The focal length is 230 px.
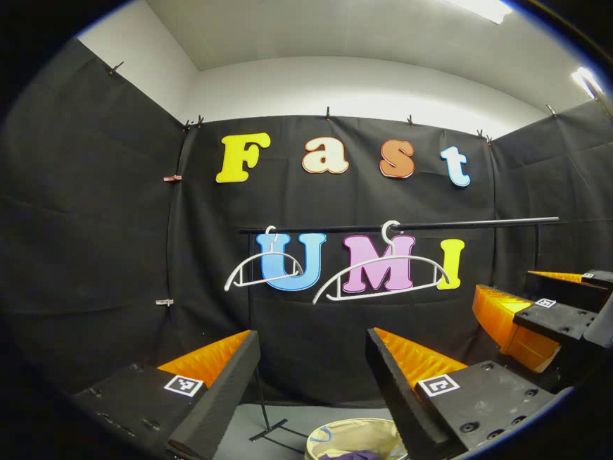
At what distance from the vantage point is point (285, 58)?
1.41m

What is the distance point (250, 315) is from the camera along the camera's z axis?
97.1cm

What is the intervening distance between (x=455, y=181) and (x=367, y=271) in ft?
2.20

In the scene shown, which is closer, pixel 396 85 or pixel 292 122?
pixel 292 122

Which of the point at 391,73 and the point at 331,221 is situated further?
the point at 391,73

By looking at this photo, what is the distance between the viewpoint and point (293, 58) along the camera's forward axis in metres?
1.41

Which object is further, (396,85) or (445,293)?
(396,85)

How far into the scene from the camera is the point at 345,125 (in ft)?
3.37

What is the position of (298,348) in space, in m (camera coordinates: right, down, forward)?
(-0.046, 0.652, 0.954)

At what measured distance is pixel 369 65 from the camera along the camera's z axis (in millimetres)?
1383

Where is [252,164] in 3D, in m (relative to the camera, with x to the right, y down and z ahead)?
(-0.265, -0.358, 1.025)

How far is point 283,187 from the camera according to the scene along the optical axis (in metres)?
1.01

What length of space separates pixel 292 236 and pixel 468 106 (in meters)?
1.89

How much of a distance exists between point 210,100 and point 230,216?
4.056 ft

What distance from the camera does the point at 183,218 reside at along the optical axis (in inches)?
40.27

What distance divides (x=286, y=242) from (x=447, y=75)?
2237 mm

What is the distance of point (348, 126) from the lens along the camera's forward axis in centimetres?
102.5

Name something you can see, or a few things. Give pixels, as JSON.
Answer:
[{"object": "thin upright post", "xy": [257, 373]}, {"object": "grey floor", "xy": [279, 435]}, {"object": "black rail", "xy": [411, 226]}, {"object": "round beige hamper", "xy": [355, 441]}]
